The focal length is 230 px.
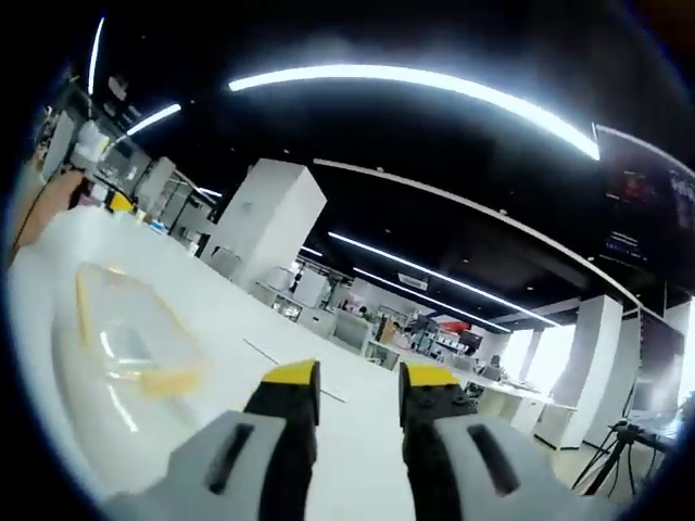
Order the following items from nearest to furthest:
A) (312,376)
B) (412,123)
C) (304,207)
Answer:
1. (312,376)
2. (412,123)
3. (304,207)

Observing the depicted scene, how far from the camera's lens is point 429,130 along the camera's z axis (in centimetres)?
202.3

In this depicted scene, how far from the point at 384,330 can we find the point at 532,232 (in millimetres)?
2224

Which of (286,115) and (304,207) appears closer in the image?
(286,115)

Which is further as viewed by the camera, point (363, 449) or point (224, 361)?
point (224, 361)

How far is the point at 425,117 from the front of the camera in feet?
6.205

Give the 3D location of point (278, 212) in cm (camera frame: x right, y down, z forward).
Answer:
(-118.2, -74.3, 307.8)

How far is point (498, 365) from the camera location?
12.796 ft

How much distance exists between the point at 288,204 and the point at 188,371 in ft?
10.763

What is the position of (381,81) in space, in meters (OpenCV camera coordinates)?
(0.200, -1.752, 1.678)

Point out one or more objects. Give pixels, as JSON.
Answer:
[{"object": "yellow latch", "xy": [164, 379]}]

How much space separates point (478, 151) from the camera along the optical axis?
76.69 inches

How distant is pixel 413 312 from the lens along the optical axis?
4754 millimetres

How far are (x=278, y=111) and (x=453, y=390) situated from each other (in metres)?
3.415

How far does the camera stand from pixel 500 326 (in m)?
4.807

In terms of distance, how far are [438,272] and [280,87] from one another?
14.641 feet

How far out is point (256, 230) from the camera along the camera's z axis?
2991 millimetres

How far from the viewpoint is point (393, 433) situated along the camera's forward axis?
34.1cm
